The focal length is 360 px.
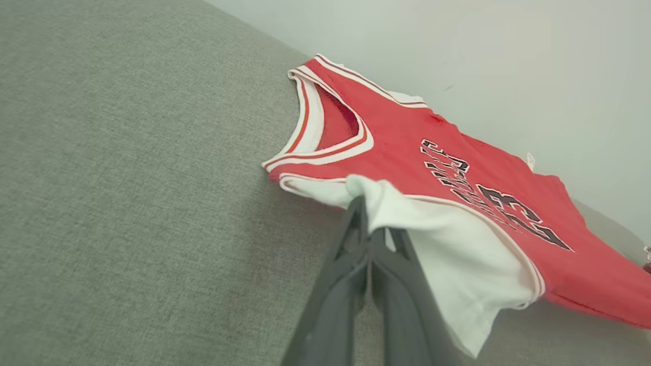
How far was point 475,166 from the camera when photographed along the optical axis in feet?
1.272

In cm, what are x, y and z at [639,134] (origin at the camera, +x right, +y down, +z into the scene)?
(62.4, -9.8, 62.6)

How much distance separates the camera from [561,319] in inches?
11.00

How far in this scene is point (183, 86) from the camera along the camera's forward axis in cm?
27.3

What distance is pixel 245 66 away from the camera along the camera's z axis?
33.0 cm

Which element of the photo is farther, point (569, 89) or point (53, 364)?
point (569, 89)

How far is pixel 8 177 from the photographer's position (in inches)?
7.12

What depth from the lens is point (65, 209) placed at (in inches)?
7.14

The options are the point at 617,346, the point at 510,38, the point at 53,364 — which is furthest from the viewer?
the point at 510,38

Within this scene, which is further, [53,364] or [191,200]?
[191,200]

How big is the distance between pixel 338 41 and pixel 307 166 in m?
0.404

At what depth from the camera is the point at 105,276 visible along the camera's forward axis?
0.557ft

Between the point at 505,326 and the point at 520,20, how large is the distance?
498 millimetres

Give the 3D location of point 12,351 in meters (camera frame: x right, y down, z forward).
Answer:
(-0.122, 0.066, 0.142)

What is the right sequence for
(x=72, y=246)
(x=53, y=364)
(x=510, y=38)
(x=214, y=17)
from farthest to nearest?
(x=510, y=38) > (x=214, y=17) > (x=72, y=246) > (x=53, y=364)

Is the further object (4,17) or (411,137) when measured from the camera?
(411,137)

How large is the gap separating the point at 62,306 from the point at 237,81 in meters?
0.206

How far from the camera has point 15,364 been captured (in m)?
0.140

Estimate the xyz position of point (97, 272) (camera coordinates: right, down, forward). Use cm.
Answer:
(-10.4, 4.1, 17.0)

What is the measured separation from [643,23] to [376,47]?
0.438 m

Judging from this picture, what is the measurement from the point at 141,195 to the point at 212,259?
52 millimetres

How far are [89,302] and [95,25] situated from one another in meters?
0.219

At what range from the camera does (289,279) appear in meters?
0.203
